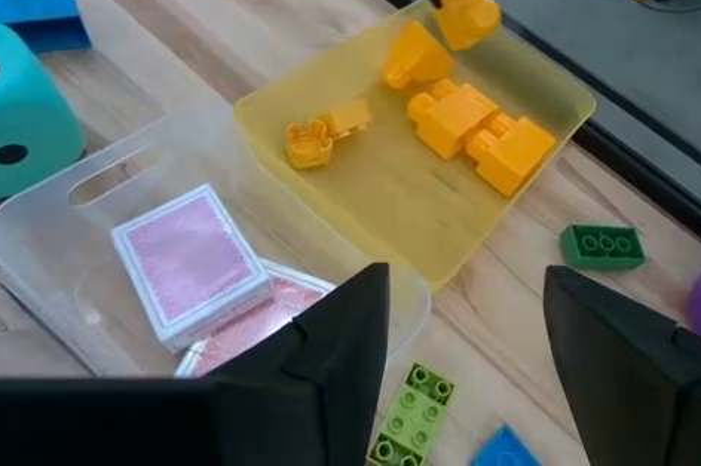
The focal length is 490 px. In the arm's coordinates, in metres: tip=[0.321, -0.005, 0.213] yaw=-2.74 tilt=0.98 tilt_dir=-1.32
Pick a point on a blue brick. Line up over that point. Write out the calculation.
Blue brick: pixel (510, 444)
Going straight down, the gripper lands at: (357, 440)
Gap right in the picture ~ 0.097 m
Gap up in the picture ~ 0.001 m
Picture right, in the arm's axes = (cos(yaw), sin(yaw)) = (cos(-2.74), sin(-2.74)) = (-0.920, -0.391)
Picture up, in the arm's axes = (-sin(yaw), cos(yaw)) = (0.391, -0.920)
Move = gap right * picture right + gap up * picture up = 0.097 * (-0.920, -0.391) + 0.001 * (0.391, -0.920) = (-0.089, -0.039) m
New position = tip + move = (0.321, -0.005) + (-0.089, -0.039) = (0.232, -0.044) m
Distance to move = sqrt((-0.089)**2 + (-0.039)**2) = 0.097 m
Already lined up (within 0.02 m)? 0.097 >= 0.02, so no
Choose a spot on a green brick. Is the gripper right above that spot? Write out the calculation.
Green brick: pixel (599, 248)
Going straight down, the gripper lands at: (357, 440)
Gap right in the picture ~ 0.186 m
Gap up in the picture ~ 0.148 m
Picture right, in the arm's axes = (cos(yaw), sin(yaw)) = (cos(-2.74), sin(-2.74)) = (-0.920, -0.391)
Picture up, in the arm's axes = (-sin(yaw), cos(yaw)) = (0.391, -0.920)
Move = gap right * picture right + gap up * picture up = 0.186 * (-0.920, -0.391) + 0.148 * (0.391, -0.920) = (-0.113, -0.209) m
New position = tip + move = (0.321, -0.005) + (-0.113, -0.209) = (0.208, -0.214) m
Distance to move = sqrt((-0.113)**2 + (-0.209)**2) = 0.238 m
Lined up (within 0.02 m)? 0.238 >= 0.02, so no
